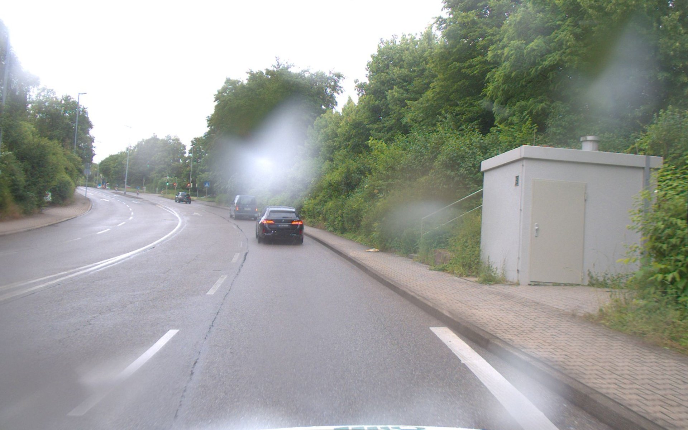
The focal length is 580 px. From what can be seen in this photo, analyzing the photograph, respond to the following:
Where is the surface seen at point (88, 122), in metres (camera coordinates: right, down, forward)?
(-27.07, -8.81, 60.05)

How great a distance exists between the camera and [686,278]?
6797mm

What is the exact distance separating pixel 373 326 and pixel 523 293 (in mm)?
3677

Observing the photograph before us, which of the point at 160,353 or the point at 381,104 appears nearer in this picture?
the point at 160,353

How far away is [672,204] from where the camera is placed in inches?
277

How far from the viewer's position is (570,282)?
38.9ft

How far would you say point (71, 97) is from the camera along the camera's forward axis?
59486mm

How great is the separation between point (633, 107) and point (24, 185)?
99.0 ft

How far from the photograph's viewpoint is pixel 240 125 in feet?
243

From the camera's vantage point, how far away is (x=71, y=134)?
61.6m

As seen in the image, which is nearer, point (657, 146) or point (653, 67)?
point (657, 146)

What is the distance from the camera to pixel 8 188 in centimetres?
2893

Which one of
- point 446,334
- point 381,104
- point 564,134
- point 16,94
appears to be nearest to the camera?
point 446,334

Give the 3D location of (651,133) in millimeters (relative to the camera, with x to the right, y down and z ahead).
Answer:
(7156, -1771, 13726)

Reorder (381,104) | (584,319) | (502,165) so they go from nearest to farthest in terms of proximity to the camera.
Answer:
(584,319)
(502,165)
(381,104)

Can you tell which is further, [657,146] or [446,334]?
[657,146]

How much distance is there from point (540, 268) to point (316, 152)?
4869cm

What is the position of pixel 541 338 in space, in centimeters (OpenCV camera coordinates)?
(215, 135, 649)

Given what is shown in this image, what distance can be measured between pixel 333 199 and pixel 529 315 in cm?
2854

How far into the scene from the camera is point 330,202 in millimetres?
35031

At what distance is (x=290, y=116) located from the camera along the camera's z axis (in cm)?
7014

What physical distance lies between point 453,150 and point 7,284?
45.3 feet

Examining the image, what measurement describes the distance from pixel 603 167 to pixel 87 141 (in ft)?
189
